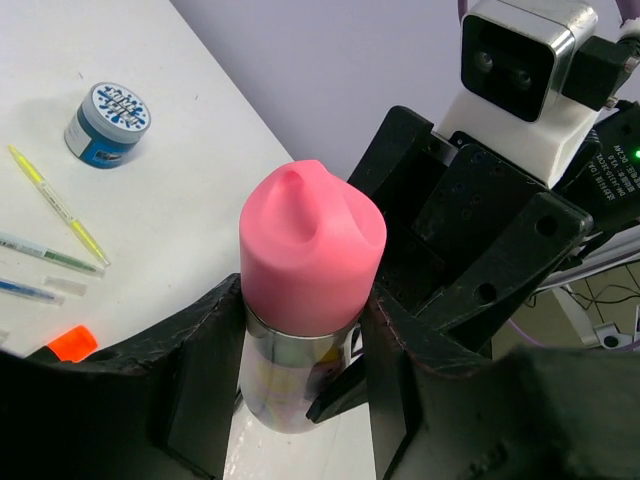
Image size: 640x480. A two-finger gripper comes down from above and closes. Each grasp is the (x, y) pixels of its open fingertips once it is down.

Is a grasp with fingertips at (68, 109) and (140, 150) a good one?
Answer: Yes

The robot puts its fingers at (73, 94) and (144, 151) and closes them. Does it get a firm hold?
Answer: Yes

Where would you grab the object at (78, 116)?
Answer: [[69, 98], [145, 149]]

